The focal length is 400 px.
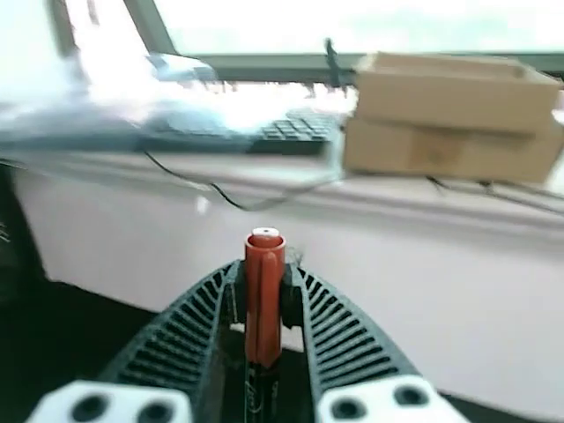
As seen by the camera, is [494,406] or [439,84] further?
[494,406]

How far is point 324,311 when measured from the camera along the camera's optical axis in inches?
4.23

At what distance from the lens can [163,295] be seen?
615 mm

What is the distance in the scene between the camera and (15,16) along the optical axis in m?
0.588

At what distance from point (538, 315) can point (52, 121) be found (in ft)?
2.000

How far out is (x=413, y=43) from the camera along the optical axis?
2.142 feet

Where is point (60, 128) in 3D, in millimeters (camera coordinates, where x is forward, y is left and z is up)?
(510, 279, 99)

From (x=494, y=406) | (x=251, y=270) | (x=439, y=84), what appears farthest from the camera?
(x=494, y=406)

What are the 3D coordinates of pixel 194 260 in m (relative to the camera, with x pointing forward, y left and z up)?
(0.556, 0.119, -0.076)

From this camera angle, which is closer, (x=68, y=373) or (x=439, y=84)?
(x=439, y=84)

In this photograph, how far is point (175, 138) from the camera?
1.554 ft

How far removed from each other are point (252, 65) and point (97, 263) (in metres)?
0.418

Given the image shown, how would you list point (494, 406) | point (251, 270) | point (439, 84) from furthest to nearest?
1. point (494, 406)
2. point (439, 84)
3. point (251, 270)

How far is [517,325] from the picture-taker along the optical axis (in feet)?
1.361

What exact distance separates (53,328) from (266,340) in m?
0.683

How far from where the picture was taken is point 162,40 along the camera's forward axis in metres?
0.745

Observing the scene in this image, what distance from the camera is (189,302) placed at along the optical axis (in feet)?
0.363

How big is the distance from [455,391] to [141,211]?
46.2 cm

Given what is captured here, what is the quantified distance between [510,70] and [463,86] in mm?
135

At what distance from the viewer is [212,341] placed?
0.097m

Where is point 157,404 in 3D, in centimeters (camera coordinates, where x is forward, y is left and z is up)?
(7.3, 2.2, -3.6)

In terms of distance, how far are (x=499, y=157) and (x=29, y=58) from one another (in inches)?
26.30
